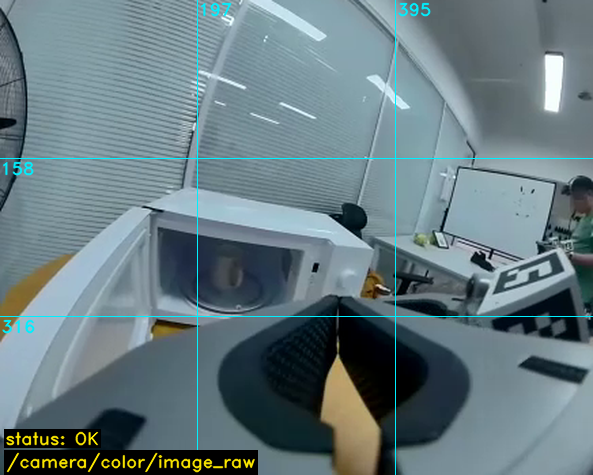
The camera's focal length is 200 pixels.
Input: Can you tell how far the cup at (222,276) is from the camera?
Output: ~48.7 cm
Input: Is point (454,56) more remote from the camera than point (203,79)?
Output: yes
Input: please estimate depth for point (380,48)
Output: ~100.3 cm
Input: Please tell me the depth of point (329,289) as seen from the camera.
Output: ~42.3 cm
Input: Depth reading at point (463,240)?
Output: ~204.7 cm
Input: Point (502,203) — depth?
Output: ~162.6 cm
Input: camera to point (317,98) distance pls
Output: ~96.9 cm
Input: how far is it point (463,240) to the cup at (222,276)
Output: ~269.9 cm
